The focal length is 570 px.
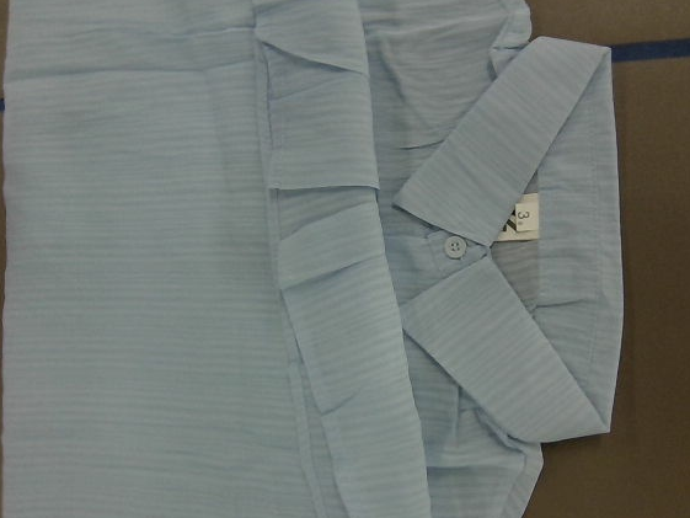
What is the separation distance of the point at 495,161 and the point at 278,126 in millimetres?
132

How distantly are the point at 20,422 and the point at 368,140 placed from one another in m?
0.288

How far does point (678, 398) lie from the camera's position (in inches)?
11.03

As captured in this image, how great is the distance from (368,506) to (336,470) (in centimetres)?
2.6

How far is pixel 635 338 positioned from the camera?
0.946 ft

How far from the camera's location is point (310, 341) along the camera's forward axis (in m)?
0.332

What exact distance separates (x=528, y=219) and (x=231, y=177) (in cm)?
17.9

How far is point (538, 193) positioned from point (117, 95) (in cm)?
27.8

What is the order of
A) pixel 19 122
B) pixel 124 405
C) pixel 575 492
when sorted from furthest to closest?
1. pixel 19 122
2. pixel 124 405
3. pixel 575 492

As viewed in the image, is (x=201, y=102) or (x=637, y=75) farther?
(x=201, y=102)

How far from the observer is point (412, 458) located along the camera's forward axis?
30.4cm

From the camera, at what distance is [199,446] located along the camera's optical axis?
1.130 feet

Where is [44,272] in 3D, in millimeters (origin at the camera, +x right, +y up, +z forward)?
(-201, -9, 387)

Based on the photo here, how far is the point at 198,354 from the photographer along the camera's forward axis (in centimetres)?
35.1

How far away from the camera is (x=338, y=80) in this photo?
1.116 feet

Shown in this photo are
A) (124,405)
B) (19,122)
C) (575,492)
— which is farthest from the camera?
(19,122)

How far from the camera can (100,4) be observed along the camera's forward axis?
39.6 centimetres

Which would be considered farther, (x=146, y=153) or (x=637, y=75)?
(x=146, y=153)

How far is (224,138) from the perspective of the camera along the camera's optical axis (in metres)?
0.360

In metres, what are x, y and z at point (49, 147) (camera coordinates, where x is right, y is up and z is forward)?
(-0.202, 0.077, 0.396)

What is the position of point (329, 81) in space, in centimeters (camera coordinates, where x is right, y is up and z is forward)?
(-0.9, 10.6, 34.2)

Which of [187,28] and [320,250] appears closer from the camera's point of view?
[320,250]

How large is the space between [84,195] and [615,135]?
0.329 metres
